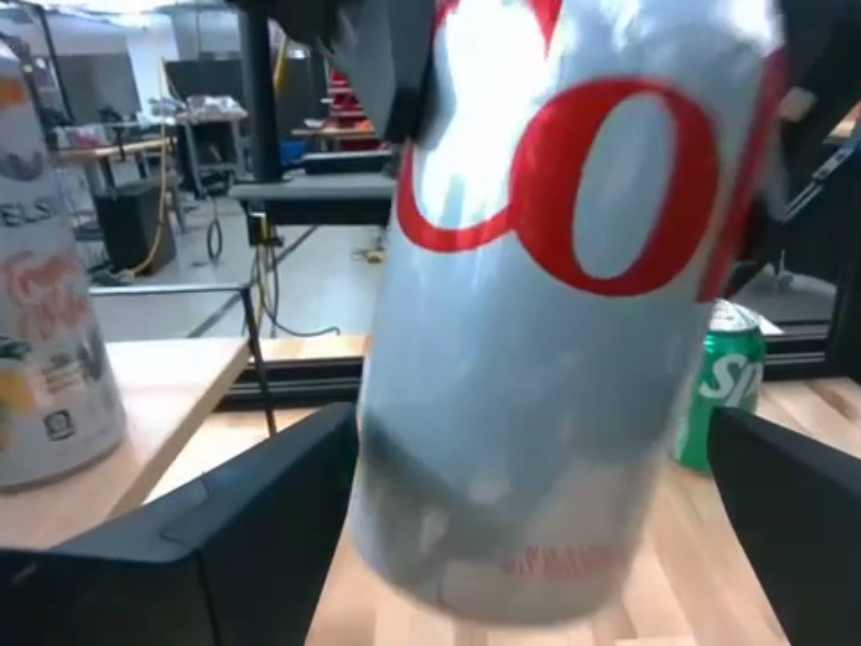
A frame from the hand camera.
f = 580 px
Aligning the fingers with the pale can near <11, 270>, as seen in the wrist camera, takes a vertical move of 0.9 cm up.
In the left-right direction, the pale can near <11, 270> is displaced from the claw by 16.5 cm left.
